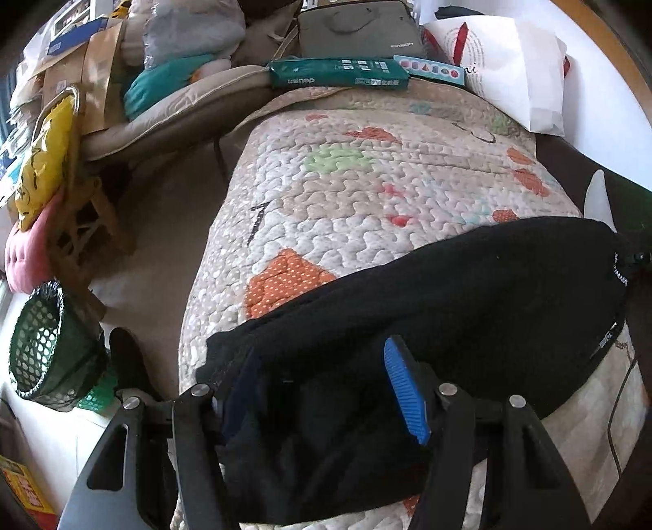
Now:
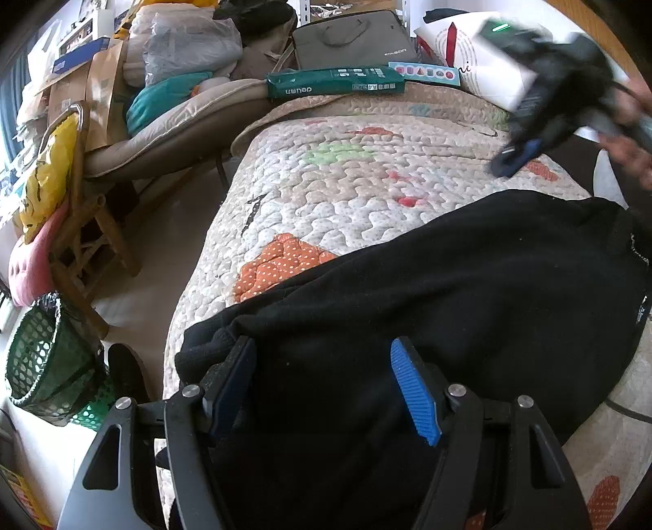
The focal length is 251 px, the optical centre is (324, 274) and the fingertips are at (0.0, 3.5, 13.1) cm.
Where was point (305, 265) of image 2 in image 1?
[307, 283]
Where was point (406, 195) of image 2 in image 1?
[399, 214]
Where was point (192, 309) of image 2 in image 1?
[206, 314]
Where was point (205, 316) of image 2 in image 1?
[220, 324]
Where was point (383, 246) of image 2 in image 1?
[378, 269]
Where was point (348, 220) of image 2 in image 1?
[345, 239]
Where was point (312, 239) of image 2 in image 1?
[313, 258]
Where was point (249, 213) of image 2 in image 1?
[254, 222]
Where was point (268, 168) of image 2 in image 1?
[270, 171]
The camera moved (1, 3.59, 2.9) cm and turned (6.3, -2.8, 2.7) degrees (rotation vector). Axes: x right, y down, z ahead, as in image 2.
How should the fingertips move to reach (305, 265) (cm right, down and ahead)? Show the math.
Same point in image 1: (307, 283)
Lens distortion: small
Without the rotation = (307, 283) rotated by (-6.3, 2.8, -2.7) degrees = (320, 311)
Disparity in y = 311 - 265 = 46 px
Pixels from centre = 311 - 274 = 37 px
Depth = (focal length * move down - pixels from centre * move ahead) / disparity = (251 * 3.59 - 37 * 2.9) / 46 = (901.09 - 107.3) / 46 = 793.79 / 46 = 17.3 cm
Right of the camera = (x - centre x) * depth / focal length = (305 - 324) * 17.3 / 251 = -1.3 cm
Down from the camera = (y - centre y) * depth / focal length = (265 - 274) * 17.3 / 251 = -0.6 cm
Offset = (right, down, depth) - fingertips = (-1.3, -0.6, 17.3) - (0.0, 3.5, 13.1) = (-1.3, -4.1, 4.2) cm
If I closed now, would that point be between the fingertips? no
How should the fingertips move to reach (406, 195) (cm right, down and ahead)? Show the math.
Same point in image 1: (399, 214)
Lens distortion: small
Without the rotation = (399, 214) rotated by (-6.3, 2.8, -2.7) degrees = (409, 238)
Disparity in y = 238 - 195 = 43 px
Pixels from centre = 238 - 274 = -36 px
Depth = (focal length * move down - pixels from centre * move ahead) / disparity = (251 * 3.59 - (-36) * 2.9) / 43 = (901.09 - (-104.4)) / 43 = 1005.49 / 43 = 23.4 cm
Right of the camera ≈ 8.2 cm
Down from the camera ≈ -7.8 cm
Offset = (right, down, depth) - fingertips = (8.2, -7.8, 23.4) - (0.0, 3.5, 13.1) = (8.2, -11.3, 10.3) cm
If I closed now, would that point be between the fingertips? no
